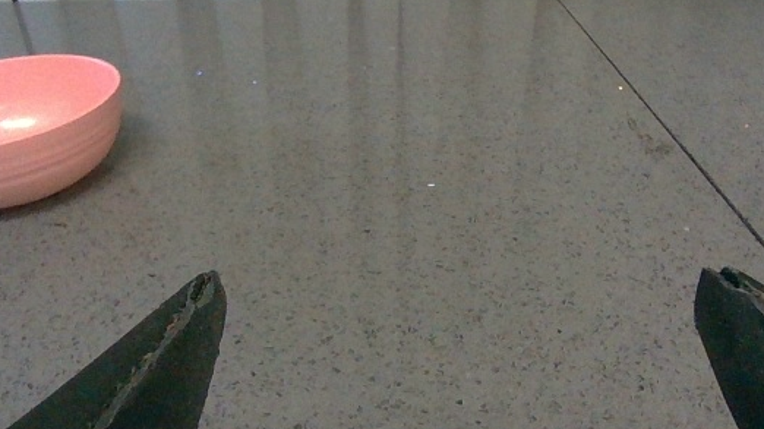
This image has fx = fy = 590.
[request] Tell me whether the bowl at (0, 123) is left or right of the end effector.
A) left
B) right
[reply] A) left
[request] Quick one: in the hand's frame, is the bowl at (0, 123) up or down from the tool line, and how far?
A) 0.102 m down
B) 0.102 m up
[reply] A) 0.102 m down
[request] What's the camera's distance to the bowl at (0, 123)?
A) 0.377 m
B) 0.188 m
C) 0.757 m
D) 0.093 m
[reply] A) 0.377 m
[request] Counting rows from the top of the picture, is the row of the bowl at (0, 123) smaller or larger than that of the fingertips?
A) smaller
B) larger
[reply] A) smaller
